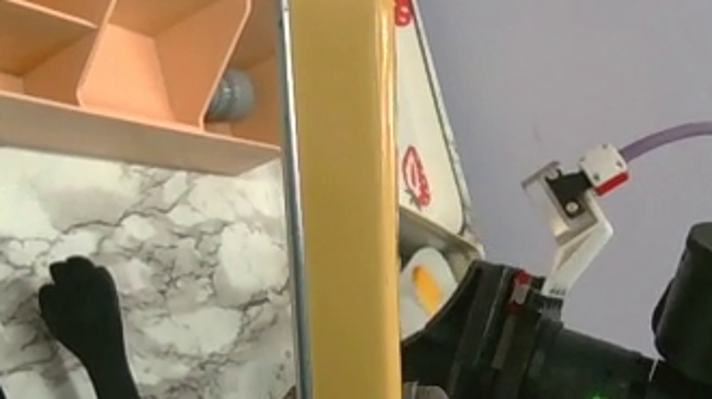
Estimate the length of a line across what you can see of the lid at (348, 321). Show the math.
Physical size ≈ 1.1 cm
Edges: (298, 323), (397, 321)
Apparent size = √((397 − 298)² + (323 − 321)²) = 99 px
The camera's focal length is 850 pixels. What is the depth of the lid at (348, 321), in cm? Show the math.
Distance = focal length × physical size ÷ apparent size = 850 × 1.1 ÷ 99 = 9.4 cm
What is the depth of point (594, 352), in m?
0.411
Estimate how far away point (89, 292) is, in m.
0.350
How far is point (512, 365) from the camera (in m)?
0.402
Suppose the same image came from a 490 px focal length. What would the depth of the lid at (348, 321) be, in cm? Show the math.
Distance = focal length × physical size ÷ apparent size = 490 × 1.1 ÷ 99 = 5.4 cm
